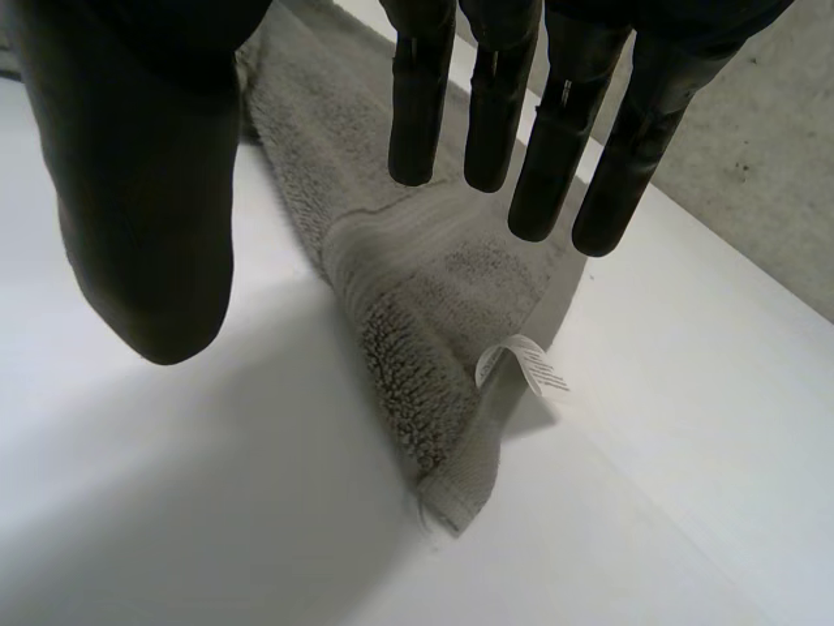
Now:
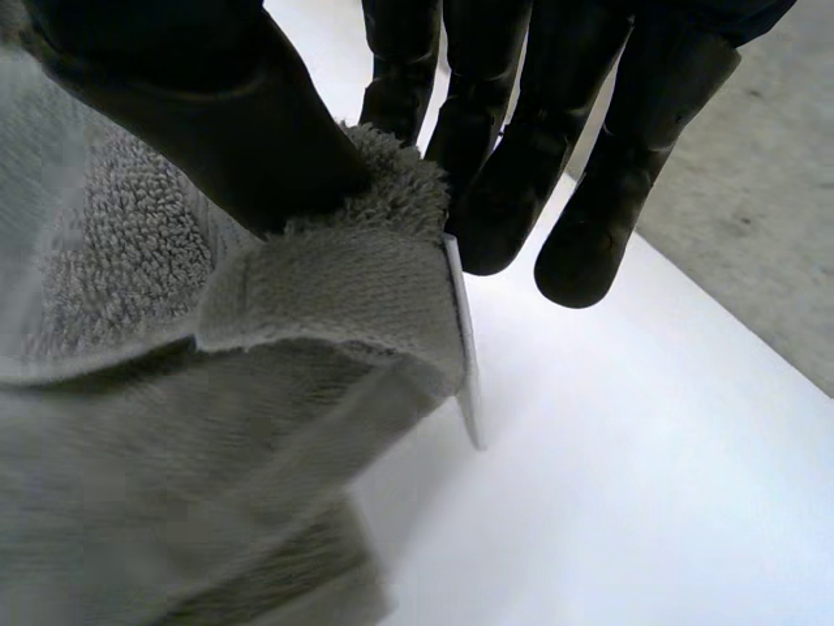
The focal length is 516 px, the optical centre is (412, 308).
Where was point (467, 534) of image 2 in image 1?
[597, 331]
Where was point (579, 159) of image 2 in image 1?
[603, 125]
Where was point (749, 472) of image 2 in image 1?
[771, 339]
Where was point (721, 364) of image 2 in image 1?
[736, 276]
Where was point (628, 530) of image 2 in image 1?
[699, 350]
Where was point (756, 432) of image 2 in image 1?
[771, 319]
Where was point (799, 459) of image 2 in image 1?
[804, 341]
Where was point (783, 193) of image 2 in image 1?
[777, 143]
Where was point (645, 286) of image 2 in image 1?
[669, 219]
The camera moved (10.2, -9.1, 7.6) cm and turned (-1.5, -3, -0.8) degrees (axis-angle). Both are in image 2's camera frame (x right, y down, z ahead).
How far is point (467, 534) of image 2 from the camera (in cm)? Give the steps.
Match in image 1: (597, 331)
Lens distortion: small
Without the rotation = (597, 331) rotated by (1.5, 3, 0.8) degrees = (628, 321)
Disparity in y = 321 - 534 = -213 px
Pixels from centre = 321 - 308 = 13 px
Depth = (focal length × move down - pixels from centre × move ahead) / disparity = (516 × (-9.1) - 13 × 7.6) / (-213) = (-4695.6 - 98.8) / (-213) = -4794.4 / (-213) = 22.5 cm
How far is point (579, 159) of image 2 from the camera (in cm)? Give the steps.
Match in image 1: (603, 125)
Lens distortion: small
Without the rotation = (603, 125) rotated by (1.5, 3, 0.8) degrees = (639, 108)
Disparity in x = 639 - 579 = 60 px
Pixels from centre = 639 - 412 = 227 px
Depth = (focal length × move right - pixels from centre × move ahead) / disparity = (516 × 10.2 - 227 × 7.6) / 60 = (5263.2 - 1725.2) / 60 = 3538 / 60 = 59.0 cm
